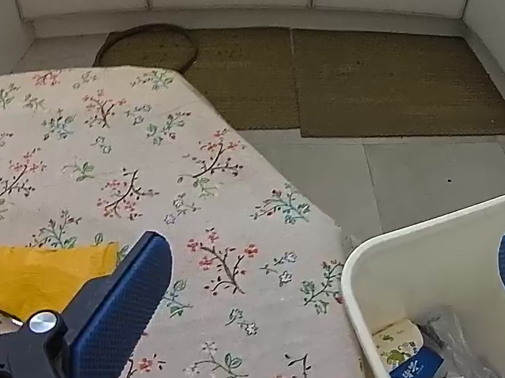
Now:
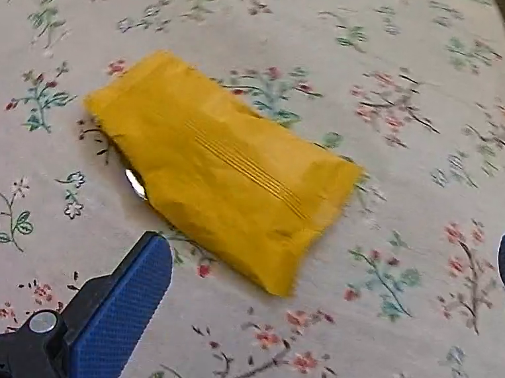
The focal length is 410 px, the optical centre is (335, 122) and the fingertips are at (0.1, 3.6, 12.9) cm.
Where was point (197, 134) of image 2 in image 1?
[29, 277]
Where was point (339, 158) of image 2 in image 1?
[105, 246]
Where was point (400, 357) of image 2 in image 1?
[198, 333]
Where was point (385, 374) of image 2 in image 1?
[195, 348]
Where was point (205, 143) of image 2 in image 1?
[34, 279]
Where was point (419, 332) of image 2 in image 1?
[201, 313]
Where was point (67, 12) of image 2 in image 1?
out of view
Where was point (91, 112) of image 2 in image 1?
out of view
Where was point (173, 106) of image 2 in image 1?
[13, 272]
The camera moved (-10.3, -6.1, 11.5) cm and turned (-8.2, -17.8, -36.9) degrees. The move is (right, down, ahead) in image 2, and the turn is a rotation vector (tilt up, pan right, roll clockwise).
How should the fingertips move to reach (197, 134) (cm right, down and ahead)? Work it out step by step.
Same point in image 1: (29, 277)
Lens distortion: too large to triangulate
Estimated depth ≈ 18.5 cm
Right of the camera ≈ -6.5 cm
Down from the camera ≈ 0.5 cm
From the fingertips = (right, down, depth) − fingertips = (-6.5, 0.5, 18.5) − (0.1, 3.6, 12.9) = (-6.6, -3.1, 5.6) cm
Would the fingertips close on that exact spot? no
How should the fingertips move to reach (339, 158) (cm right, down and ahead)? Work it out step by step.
Same point in image 1: (105, 246)
Lens distortion: too large to triangulate
Estimated depth ≈ 20.5 cm
Right of the camera = (x − centre x) × depth ÷ focal length = (339 − 335) × 20.5 ÷ 410 = 0.2 cm
Down from the camera = (y − centre y) × depth ÷ focal length = (158 − 122) × 20.5 ÷ 410 = 1.8 cm
From the fingertips = (right, down, depth) − fingertips = (0.2, 1.8, 20.5) − (0.1, 3.6, 12.9) = (0.1, -1.8, 7.6) cm
Would the fingertips close on that exact spot? no
